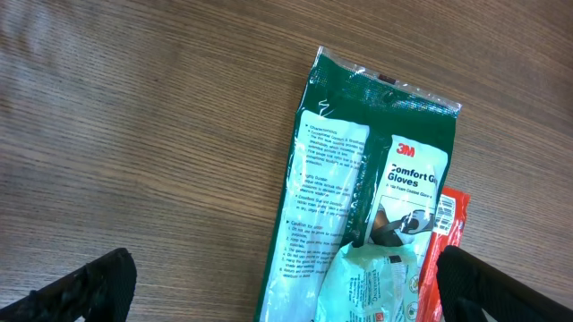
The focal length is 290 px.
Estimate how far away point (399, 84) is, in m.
0.228
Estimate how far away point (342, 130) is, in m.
0.206
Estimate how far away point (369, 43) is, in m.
0.226
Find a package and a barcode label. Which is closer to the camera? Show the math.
Package: pixel (371, 121), depth ~ 21.3 cm
Barcode label: pixel (446, 205), depth ~ 23.8 cm
Comparison: 21.3 < 23.8
Closer: package
